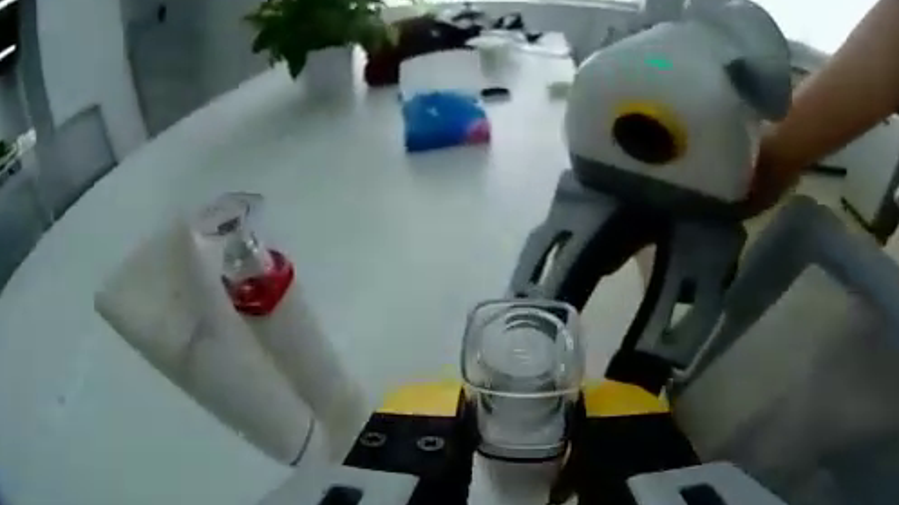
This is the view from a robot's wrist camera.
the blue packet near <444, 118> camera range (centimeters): 54.5
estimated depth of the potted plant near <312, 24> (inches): 25.8
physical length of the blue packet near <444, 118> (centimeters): 12.2
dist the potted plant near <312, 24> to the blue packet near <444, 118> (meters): 0.426
